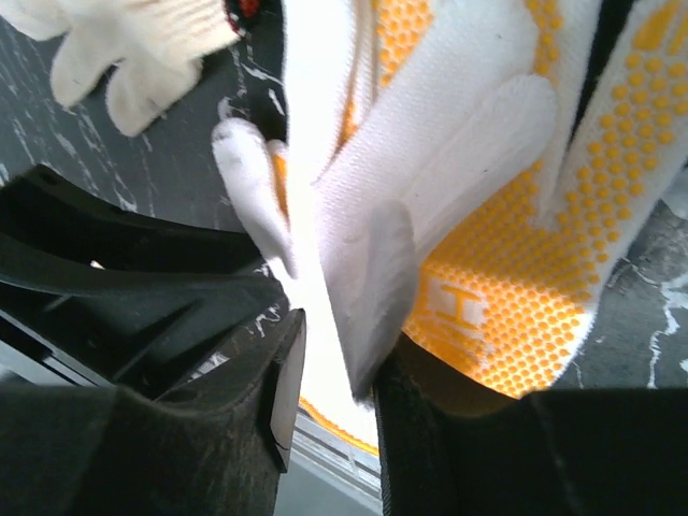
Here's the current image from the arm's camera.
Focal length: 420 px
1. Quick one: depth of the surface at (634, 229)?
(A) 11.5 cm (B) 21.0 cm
(A)
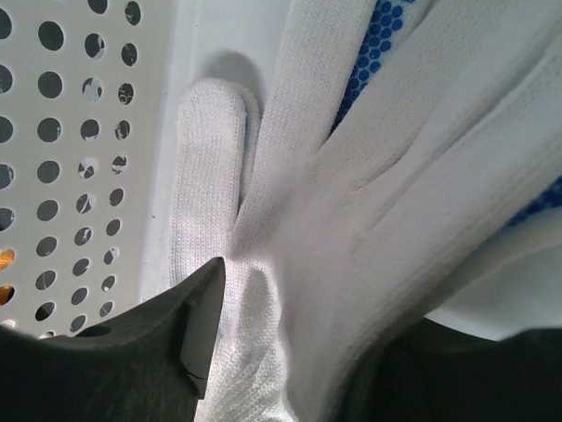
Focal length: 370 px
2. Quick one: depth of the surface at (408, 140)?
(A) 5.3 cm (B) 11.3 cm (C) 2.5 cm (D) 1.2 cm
(B)
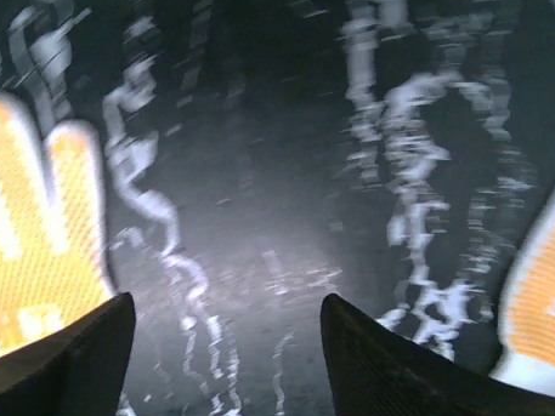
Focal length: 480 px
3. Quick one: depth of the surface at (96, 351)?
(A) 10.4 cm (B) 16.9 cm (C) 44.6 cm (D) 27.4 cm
(A)
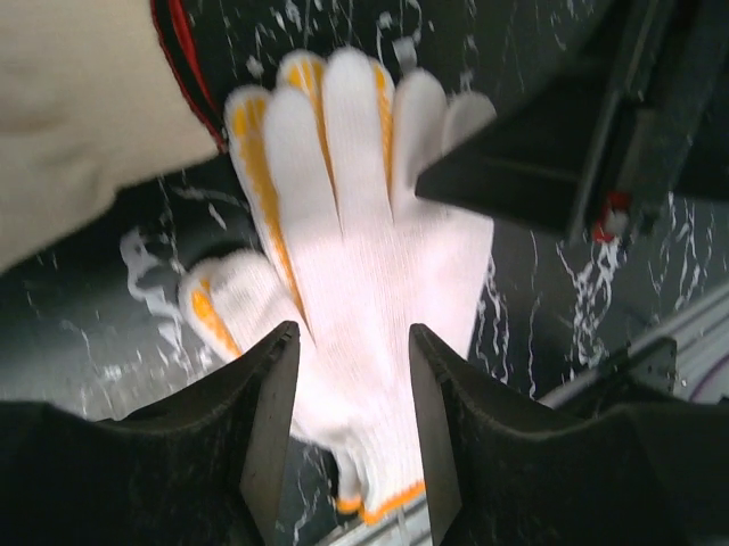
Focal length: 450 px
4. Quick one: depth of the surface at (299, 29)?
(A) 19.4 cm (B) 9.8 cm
(A)
